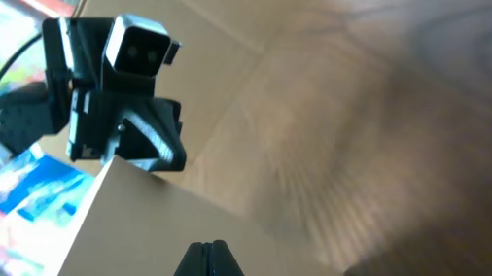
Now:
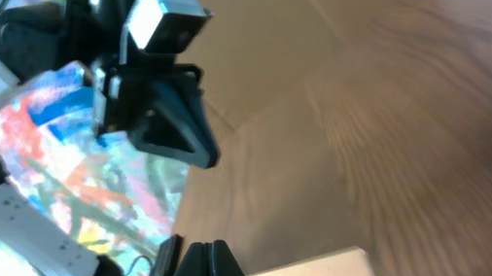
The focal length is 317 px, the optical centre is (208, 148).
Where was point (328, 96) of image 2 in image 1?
[257, 105]
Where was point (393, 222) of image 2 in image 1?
[316, 198]
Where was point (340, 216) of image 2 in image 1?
[278, 209]
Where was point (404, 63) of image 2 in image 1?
[305, 57]
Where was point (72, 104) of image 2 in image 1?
[34, 183]
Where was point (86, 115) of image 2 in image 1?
[50, 190]
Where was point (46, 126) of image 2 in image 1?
[14, 212]
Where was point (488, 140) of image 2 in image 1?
[368, 100]
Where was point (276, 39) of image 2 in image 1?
[203, 69]
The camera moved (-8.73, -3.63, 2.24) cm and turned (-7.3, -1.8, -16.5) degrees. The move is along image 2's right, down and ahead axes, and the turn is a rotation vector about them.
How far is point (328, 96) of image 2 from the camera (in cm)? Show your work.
Same point in image 1: (257, 105)
Lens distortion: small
Without the rotation = (257, 105) rotated by (7.3, 1.8, 16.5) degrees = (285, 81)
Parallax in x = 285 - 328 = -43 px
Pixels from centre = 285 - 208 = 77 px
Depth = (focal length * move right - pixels from centre * move ahead) / parallax = (317 * (-8.73) - 77 * 2.24) / (-43) = (-2767.41 - 172.48) / (-43) = -2939.89 / (-43) = 68.4 cm
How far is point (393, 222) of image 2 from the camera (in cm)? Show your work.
Same point in image 1: (316, 198)
Lens distortion: small
Without the rotation = (316, 198) rotated by (7.3, 1.8, 16.5) degrees = (312, 188)
Parallax in x = 312 - 393 = -81 px
Pixels from centre = 312 - 208 = 104 px
Depth = (focal length * move right - pixels from centre * move ahead) / parallax = (317 * (-8.73) - 104 * 2.24) / (-81) = (-2767.41 - 232.96) / (-81) = -3000.37 / (-81) = 37.0 cm
